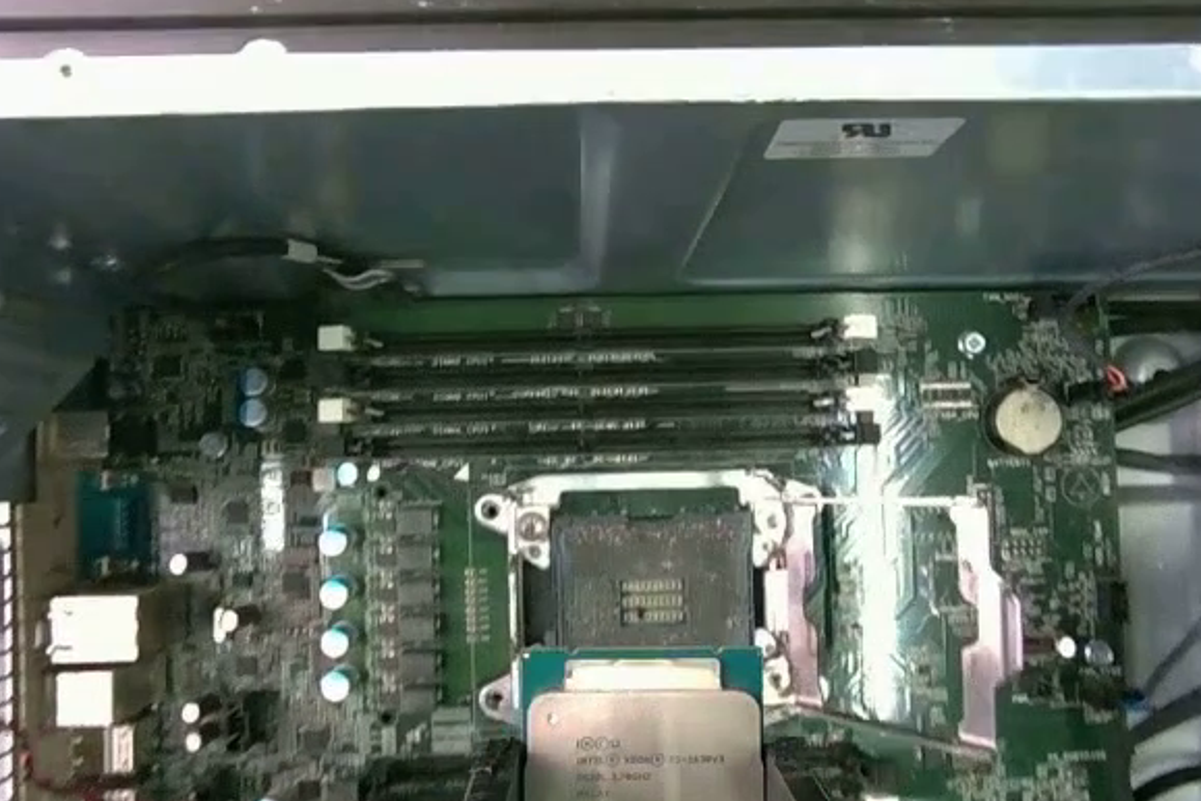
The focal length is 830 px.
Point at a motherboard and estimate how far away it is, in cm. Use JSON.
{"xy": [393, 499], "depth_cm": 24.2}
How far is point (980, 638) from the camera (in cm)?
19.2
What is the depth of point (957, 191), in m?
0.165
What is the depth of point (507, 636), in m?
0.242
